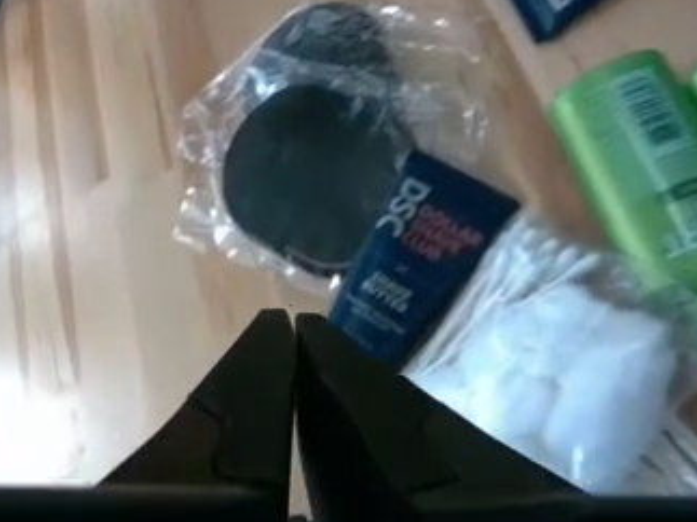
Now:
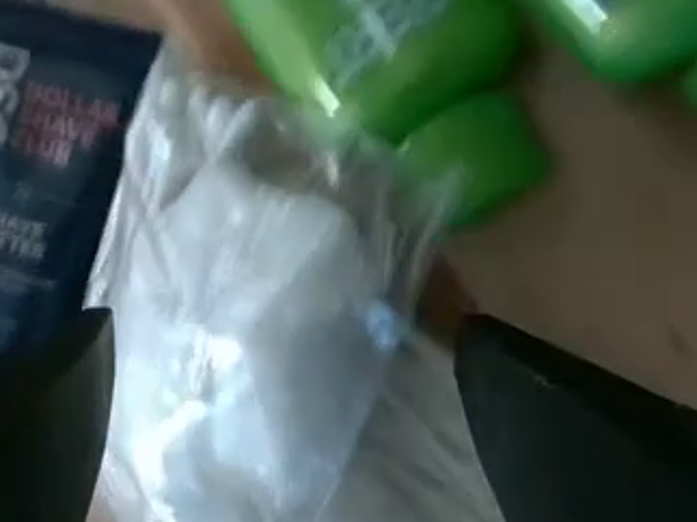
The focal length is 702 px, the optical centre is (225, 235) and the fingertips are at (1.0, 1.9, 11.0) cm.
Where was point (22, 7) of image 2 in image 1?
[433, 161]
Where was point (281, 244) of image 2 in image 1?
[618, 333]
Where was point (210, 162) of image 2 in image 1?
[559, 280]
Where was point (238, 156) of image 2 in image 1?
[581, 281]
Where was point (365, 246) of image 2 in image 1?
[666, 350]
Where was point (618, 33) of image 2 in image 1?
out of view
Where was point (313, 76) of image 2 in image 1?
[646, 249]
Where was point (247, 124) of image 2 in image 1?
[591, 264]
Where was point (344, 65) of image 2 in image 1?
[671, 248]
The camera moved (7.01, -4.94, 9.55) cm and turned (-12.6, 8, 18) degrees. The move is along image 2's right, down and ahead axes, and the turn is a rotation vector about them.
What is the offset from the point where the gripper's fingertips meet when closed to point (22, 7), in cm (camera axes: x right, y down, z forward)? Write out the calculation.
In image 1: (433, 161)
Lens distortion: small
With the camera's turn undone = (433, 161) rotated by (12.6, -8, -18) degrees = (282, -43)
Parallax in x = 282 - 22 = 260 px
Pixels from centre = 282 - 225 = 57 px
Depth = (focal length * move right - pixels from centre * move ahead) / parallax = (702 * 7.01 - 57 * 9.55) / 260 = (4921.02 - 544.35) / 260 = 4376.67 / 260 = 16.8 cm
Right of the camera = (x - centre x) * depth / focal length = (22 - 225) * 16.8 / 702 = -4.9 cm
Down from the camera = (y - centre y) * depth / focal length = (7 - 235) * 16.8 / 702 = -5.5 cm
Offset = (right, down, depth) - fingertips = (-4.9, -5.5, 16.8) - (1.0, 1.9, 11.0) = (-5.9, -7.4, 5.8) cm
If I closed now, would that point be between the fingertips? no
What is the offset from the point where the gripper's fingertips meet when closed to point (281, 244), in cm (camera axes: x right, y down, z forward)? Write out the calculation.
In image 1: (618, 333)
Lens distortion: small
With the camera's turn undone = (618, 333) rotated by (12.6, -8, -18) degrees = (489, 74)
Parallax in x = 489 - 281 = 208 px
Pixels from centre = 489 - 225 = 264 px
Depth = (focal length * move right - pixels from centre * move ahead) / parallax = (702 * 7.01 - 264 * 9.55) / 208 = (4921.02 - 2521.2) / 208 = 2399.82 / 208 = 11.5 cm
Right of the camera = (x - centre x) * depth / focal length = (281 - 225) * 11.5 / 702 = 0.9 cm
Down from the camera = (y - centre y) * depth / focal length = (244 - 235) * 11.5 / 702 = 0.1 cm
Offset = (right, down, depth) - fingertips = (0.9, 0.1, 11.5) - (1.0, 1.9, 11.0) = (-0.1, -1.8, 0.5) cm
If I closed now, would that point be between the fingertips? maybe
